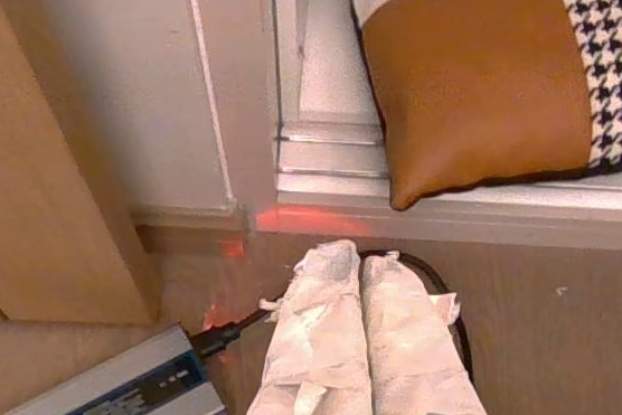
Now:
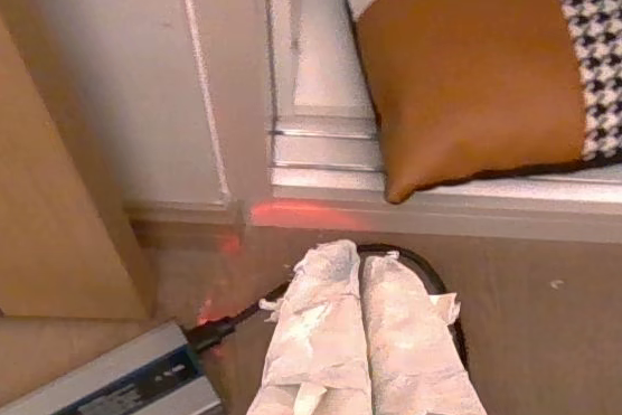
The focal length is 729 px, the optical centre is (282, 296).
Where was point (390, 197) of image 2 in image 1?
[396, 203]
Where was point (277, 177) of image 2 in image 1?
[283, 182]
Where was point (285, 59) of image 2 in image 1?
[291, 65]
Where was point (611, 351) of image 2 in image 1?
[616, 359]
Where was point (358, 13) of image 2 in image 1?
[364, 20]
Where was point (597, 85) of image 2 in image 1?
[603, 92]
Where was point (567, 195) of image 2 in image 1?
[572, 201]
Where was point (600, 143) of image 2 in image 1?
[605, 150]
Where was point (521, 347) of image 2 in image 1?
[526, 354]
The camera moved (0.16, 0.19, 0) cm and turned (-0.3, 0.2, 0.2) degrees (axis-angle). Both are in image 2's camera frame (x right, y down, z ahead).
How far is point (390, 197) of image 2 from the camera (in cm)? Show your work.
Match in image 1: (396, 203)
Lens distortion: small
Corrected for the turn = (396, 203) rotated by (0.3, -0.2, -0.2) degrees = (393, 199)
Disparity in x = 393 - 390 = 3 px, too small to triangulate
Depth ≈ 69.5 cm
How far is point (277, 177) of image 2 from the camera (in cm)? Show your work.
Match in image 1: (283, 182)
Lens distortion: small
Corrected for the turn = (283, 182) rotated by (0.3, -0.2, -0.2) degrees = (280, 178)
Disparity in x = 280 - 277 = 3 px, too small to triangulate
Depth ≈ 79.7 cm
